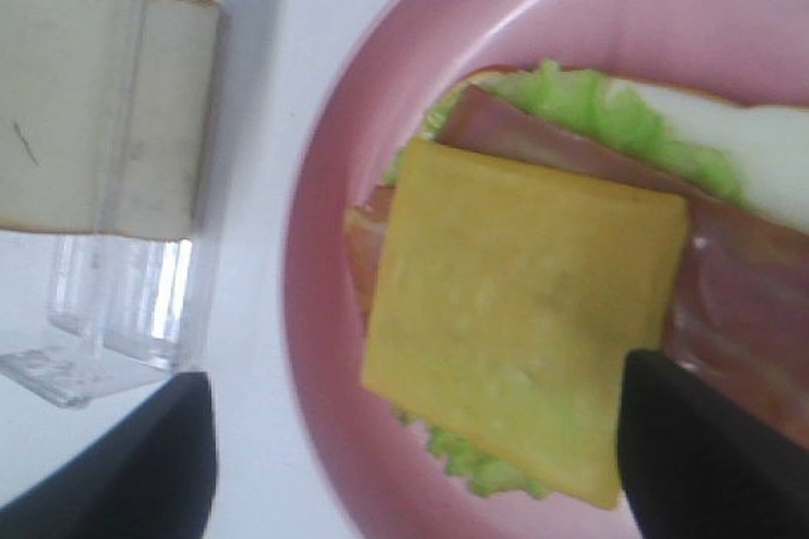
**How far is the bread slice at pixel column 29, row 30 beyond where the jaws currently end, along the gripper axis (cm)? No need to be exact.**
17 centimeters

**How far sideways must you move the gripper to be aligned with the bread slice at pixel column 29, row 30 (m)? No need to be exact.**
0.13 meters to the left

